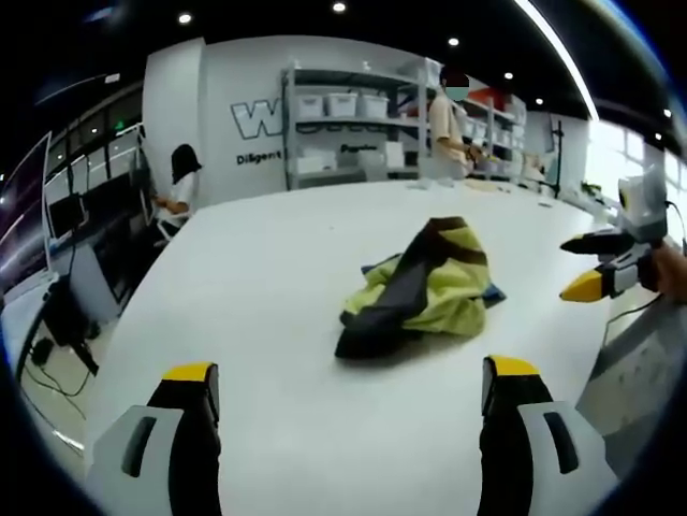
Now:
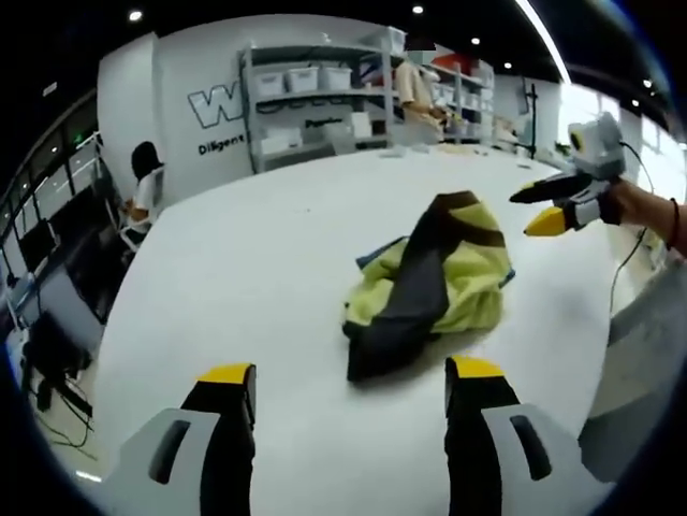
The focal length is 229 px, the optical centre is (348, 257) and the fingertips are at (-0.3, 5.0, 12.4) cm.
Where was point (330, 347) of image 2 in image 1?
[326, 333]
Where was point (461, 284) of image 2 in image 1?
[440, 291]
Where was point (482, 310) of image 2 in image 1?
[459, 317]
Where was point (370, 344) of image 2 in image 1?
[354, 329]
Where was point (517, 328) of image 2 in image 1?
[496, 341]
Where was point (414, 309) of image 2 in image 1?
[394, 302]
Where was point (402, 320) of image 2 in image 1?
[381, 309]
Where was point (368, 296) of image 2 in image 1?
[366, 295]
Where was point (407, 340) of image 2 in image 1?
[384, 329]
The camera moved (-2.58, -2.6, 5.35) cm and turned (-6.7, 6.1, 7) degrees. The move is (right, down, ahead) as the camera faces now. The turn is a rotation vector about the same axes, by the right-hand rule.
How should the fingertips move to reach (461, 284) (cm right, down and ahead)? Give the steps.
Same point in image 1: (440, 291)
Lens distortion: small
With the camera's turn undone = (440, 291) rotated by (6.7, -6.1, -7) degrees = (414, 254)
Parallax in x = 414 - 461 = -47 px
Pixels from centre = 414 - 348 = 66 px
Depth = (focal length × move right - pixels from centre × move ahead) / parallax = (229 × (-2.58) - 66 × 5.35) / (-47) = (-590.82 - 353.1) / (-47) = -943.92 / (-47) = 20.1 cm
Right of the camera ≈ 10.9 cm
Down from the camera ≈ 2.6 cm
From the fingertips = (right, down, depth) - fingertips = (10.9, 2.6, 20.1) - (-0.3, 5.0, 12.4) = (11.2, -2.4, 7.7) cm
Would closing now pinch that exact spot? no
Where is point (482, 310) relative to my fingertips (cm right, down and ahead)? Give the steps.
Same point in image 1: (459, 317)
Lens distortion: too large to triangulate
Estimated depth ≈ 19.5 cm
Right of the camera ≈ 13.4 cm
Down from the camera ≈ 5.2 cm
From the fingertips = (right, down, depth) - fingertips = (13.4, 5.2, 19.5) - (-0.3, 5.0, 12.4) = (13.7, 0.2, 7.1) cm
Would closing now pinch that exact spot? no
